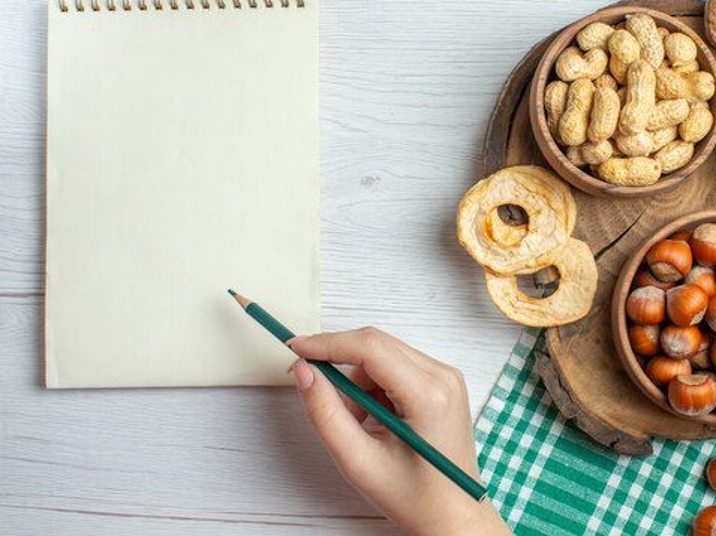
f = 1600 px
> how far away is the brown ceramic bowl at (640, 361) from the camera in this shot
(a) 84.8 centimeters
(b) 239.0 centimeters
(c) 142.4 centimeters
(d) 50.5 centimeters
(a)
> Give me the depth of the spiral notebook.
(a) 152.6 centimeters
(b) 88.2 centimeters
(b)
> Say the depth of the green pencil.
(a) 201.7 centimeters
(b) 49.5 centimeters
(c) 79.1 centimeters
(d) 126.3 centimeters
(c)
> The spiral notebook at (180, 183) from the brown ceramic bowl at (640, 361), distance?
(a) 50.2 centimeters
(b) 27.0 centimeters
(b)
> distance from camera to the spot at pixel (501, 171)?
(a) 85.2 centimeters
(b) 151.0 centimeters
(a)
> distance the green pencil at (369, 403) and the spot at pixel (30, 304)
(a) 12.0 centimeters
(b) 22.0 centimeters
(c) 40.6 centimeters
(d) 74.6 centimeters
(b)
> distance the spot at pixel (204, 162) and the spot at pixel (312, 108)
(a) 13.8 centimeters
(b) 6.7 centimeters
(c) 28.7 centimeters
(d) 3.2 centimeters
(b)
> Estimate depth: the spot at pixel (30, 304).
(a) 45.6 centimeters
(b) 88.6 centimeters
(b)
